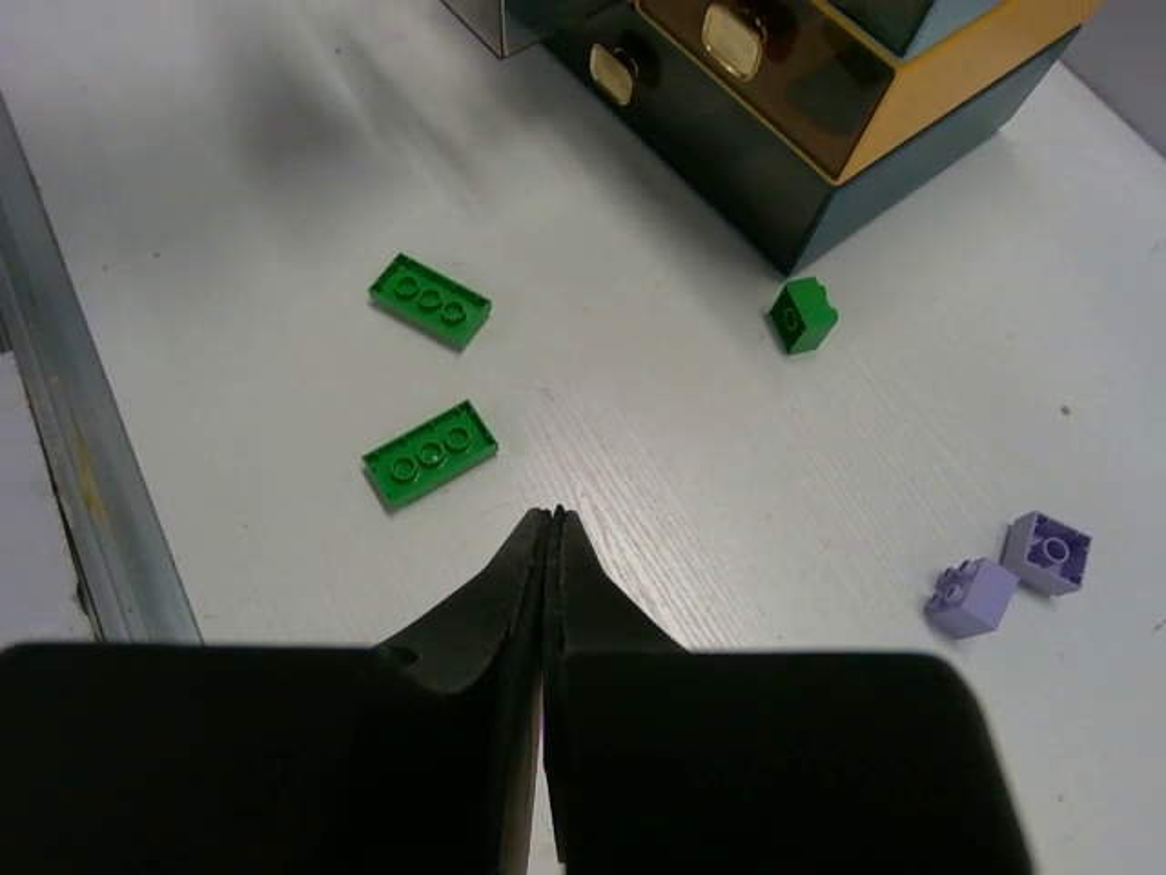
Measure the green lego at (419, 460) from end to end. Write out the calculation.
True size ≈ 6.3 cm
Edges: (377, 484), (485, 426)
Size in the image = √((485 − 377)² + (484 − 426)²) = 123 px
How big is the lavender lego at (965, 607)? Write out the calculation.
True size ≈ 4.2 cm
Edges: (952, 634), (989, 561)
Size in the image = √((989 − 952)² + (634 − 561)²) = 82 px
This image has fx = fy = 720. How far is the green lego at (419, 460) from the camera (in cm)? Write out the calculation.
Depth = focal length × true size / size in the image = 720 × 6.3 / 123 = 36.9 cm
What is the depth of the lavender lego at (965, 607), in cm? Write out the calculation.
Depth = focal length × true size / size in the image = 720 × 4.2 / 82 = 36.9 cm
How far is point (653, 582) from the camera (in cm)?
36.6
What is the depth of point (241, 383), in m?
0.391
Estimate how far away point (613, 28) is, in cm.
43.5
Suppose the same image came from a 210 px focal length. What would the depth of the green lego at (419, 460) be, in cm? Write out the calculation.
Depth = focal length × true size / size in the image = 210 × 6.3 / 123 = 10.8 cm
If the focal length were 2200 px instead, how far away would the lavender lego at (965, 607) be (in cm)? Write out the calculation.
Depth = focal length × true size / size in the image = 2200 × 4.2 / 82 = 112.7 cm
